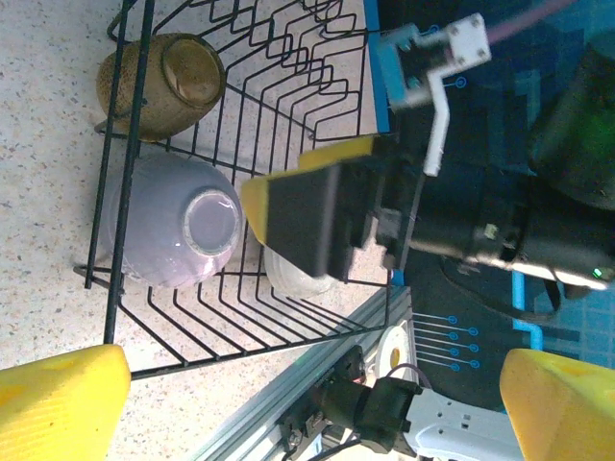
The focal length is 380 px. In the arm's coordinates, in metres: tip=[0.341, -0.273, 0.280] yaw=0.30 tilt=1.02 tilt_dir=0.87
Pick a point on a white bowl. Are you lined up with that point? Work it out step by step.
White bowl: at (293, 279)
Going straight down, the gripper lands at: (0, 279)
Offset right in the picture ≈ 0.236 m
Offset up in the picture ≈ -0.018 m
Picture right, in the arm's axes = (cos(yaw), sin(yaw)) = (cos(0.30), sin(0.30)) = (0.955, 0.296)
Picture up, in the arm's axes = (-sin(yaw), cos(yaw)) = (-0.296, 0.955)
Move = offset right · picture right + offset up · picture up = 0.236 · (0.955, 0.296) + (-0.018) · (-0.296, 0.955) = (0.231, 0.053) m
Goal = tip + move = (0.341, -0.273) + (0.231, 0.053) = (0.572, -0.220) m
Length of the move = √(0.231² + 0.053²) = 0.237 m
Lined up (within 0.02 m)? 0.237 ≥ 0.02, so no
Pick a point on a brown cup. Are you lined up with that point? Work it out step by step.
Brown cup: at (164, 81)
Going straight down, the gripper lands at: (0, 279)
Offset right in the picture ≈ 0.059 m
Offset up in the picture ≈ 0.130 m
Picture right, in the arm's axes = (cos(yaw), sin(yaw)) = (cos(0.30), sin(0.30)) = (0.955, 0.296)
Picture up, in the arm's axes = (-sin(yaw), cos(yaw)) = (-0.296, 0.955)
Move = offset right · picture right + offset up · picture up = 0.059 · (0.955, 0.296) + 0.130 · (-0.296, 0.955) = (0.018, 0.142) m
Goal = tip + move = (0.341, -0.273) + (0.018, 0.142) = (0.359, -0.131) m
Length of the move = √(0.018² + 0.142²) = 0.143 m
Lined up (within 0.02 m)? 0.143 ≥ 0.02, so no
